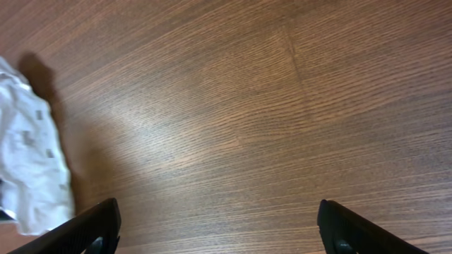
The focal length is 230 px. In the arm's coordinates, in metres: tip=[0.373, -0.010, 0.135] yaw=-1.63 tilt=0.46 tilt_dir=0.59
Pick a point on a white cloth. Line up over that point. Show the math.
White cloth: at (37, 203)
Spot straight below the gripper: (265, 151)
Gap right in the picture: about -0.327 m
Gap up in the picture: about -0.094 m
Picture right, in the arm's axes = (cos(yaw), sin(yaw)) = (cos(-1.63), sin(-1.63)) = (-0.059, -0.998)
Picture up, in the arm's axes = (-sin(yaw), cos(yaw)) = (0.998, -0.059)
Move = gap right * picture right + gap up * picture up = -0.327 * (-0.059, -0.998) + (-0.094) * (0.998, -0.059) = (-0.075, 0.332) m
New position = tip + move = (0.373, -0.010) + (-0.075, 0.332) = (0.298, 0.322) m
Length of the move = sqrt((-0.075)^2 + 0.332^2) = 0.340 m
Lined up already (within 0.02 m)? 0.340 >= 0.02, so no
